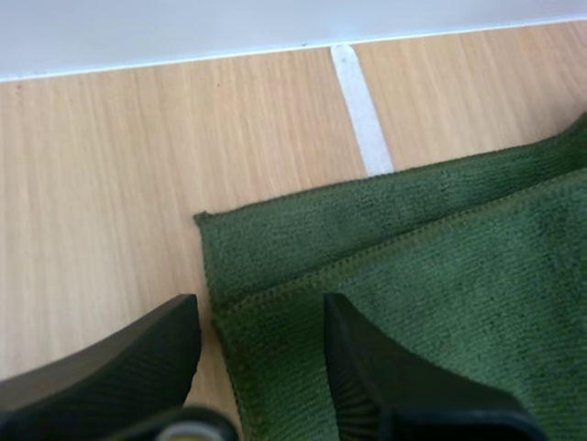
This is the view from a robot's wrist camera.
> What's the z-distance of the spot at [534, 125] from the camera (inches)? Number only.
6
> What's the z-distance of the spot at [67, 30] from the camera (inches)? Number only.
4
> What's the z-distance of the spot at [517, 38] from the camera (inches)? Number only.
7
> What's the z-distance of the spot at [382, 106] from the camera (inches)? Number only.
6
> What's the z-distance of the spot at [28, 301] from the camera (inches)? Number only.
5
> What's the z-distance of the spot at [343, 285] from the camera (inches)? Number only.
5
